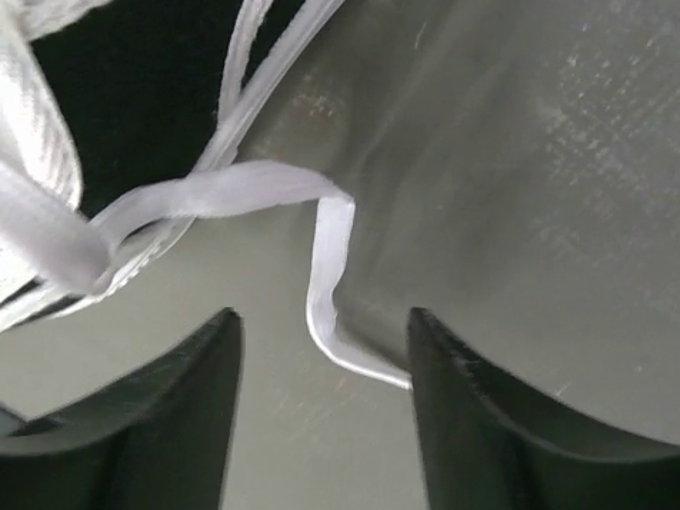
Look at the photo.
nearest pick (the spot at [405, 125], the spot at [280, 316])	spot at [405, 125]
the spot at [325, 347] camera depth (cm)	19.0
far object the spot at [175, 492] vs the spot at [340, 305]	spot at [340, 305]
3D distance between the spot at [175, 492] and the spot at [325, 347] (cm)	10.6
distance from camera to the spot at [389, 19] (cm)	13.4
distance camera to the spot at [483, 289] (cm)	16.8
